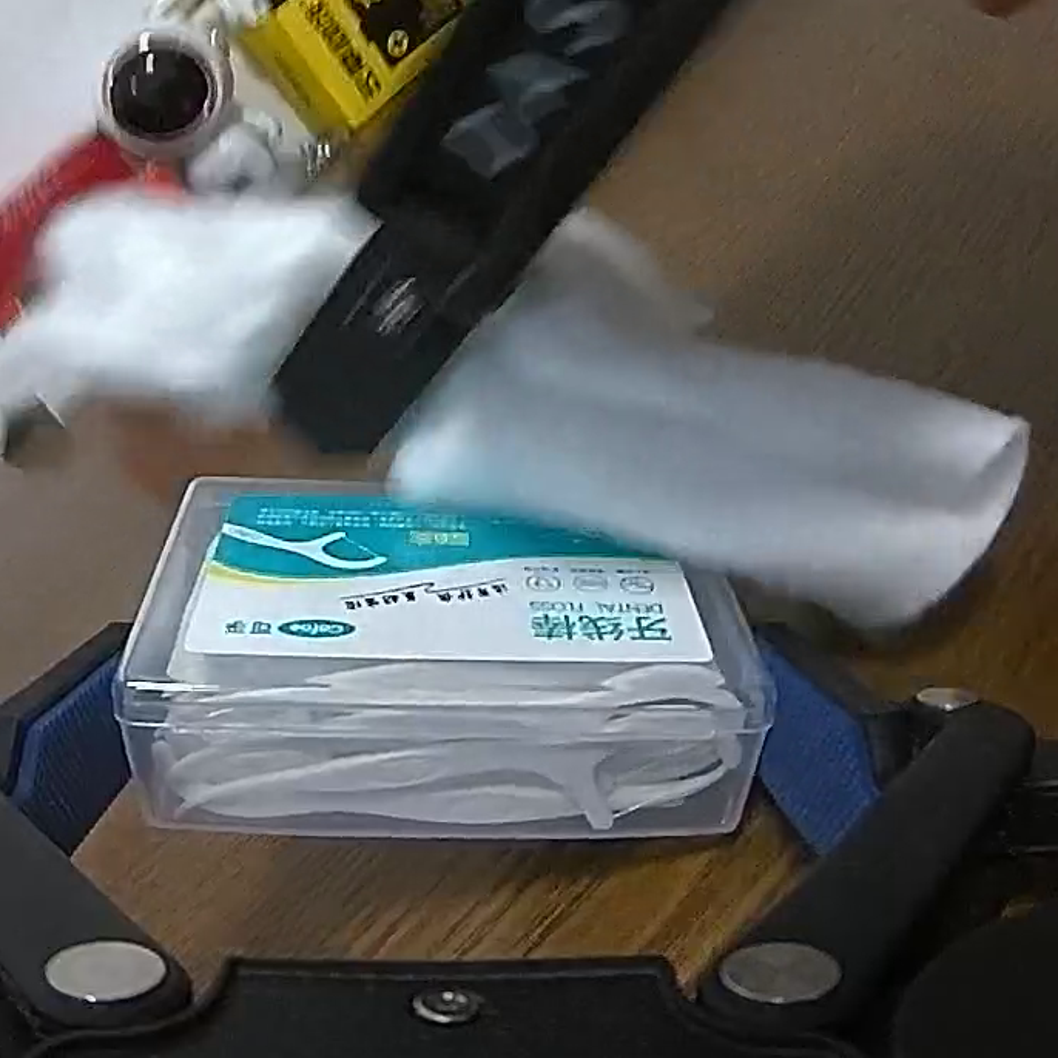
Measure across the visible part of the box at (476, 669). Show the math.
Actual span ≈ 7.3 cm
Opposite edges: (126, 647), (771, 688)
Span in the image = √((771 - 126)² + (688 - 647)²) = 646 px
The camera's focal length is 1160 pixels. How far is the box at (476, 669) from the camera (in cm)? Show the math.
Depth = focal length · actual span / span in the image = 1160 · 7.3 / 646 = 13.1 cm
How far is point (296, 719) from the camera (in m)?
0.121
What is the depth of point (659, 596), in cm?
13.6
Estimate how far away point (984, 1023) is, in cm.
5.3
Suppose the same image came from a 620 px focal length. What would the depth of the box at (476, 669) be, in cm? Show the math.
Depth = focal length · actual span / span in the image = 620 · 7.3 / 646 = 7.0 cm
